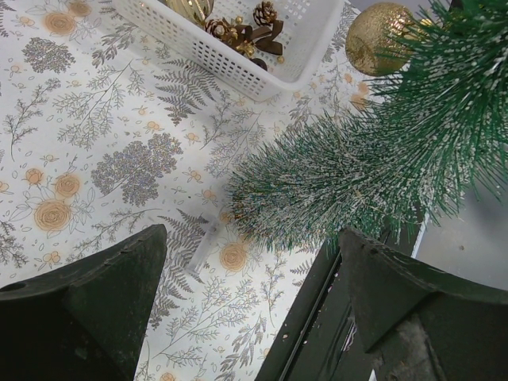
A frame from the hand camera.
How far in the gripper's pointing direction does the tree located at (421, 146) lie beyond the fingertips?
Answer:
0.058 metres
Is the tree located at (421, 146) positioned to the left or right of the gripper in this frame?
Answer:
right
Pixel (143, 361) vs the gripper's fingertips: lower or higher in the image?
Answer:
lower
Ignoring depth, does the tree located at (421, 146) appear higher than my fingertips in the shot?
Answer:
yes
